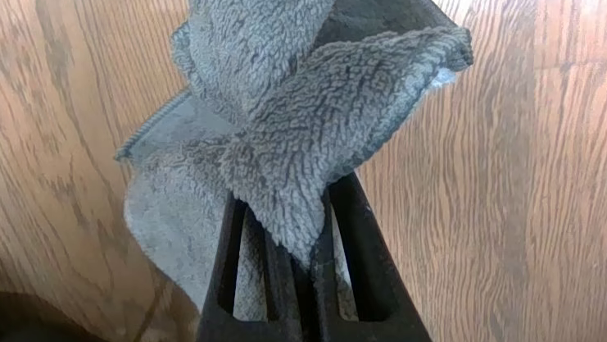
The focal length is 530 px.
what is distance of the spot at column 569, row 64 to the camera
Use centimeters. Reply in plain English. Relative to the camera, the spot at column 569, row 64 sits at a depth of 50.3 centimetres.
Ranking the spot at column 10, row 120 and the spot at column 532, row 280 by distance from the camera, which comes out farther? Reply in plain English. Of the spot at column 10, row 120 and the spot at column 532, row 280, the camera is farther from the spot at column 532, row 280.
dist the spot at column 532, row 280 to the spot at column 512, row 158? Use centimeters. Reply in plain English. The estimated distance from the spot at column 512, row 158 to the spot at column 532, row 280 is 14.1 centimetres.
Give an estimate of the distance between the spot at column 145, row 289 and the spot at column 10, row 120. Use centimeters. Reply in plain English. The vector from the spot at column 145, row 289 to the spot at column 10, row 120 has a length of 21.7 centimetres.
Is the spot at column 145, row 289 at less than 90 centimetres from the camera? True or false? True
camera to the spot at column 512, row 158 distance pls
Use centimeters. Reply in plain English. Judging by eye, the spot at column 512, row 158 is 52.9 centimetres from the camera.
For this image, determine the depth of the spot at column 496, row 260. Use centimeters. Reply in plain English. The distance from the camera to the spot at column 496, row 260 is 56.6 centimetres.
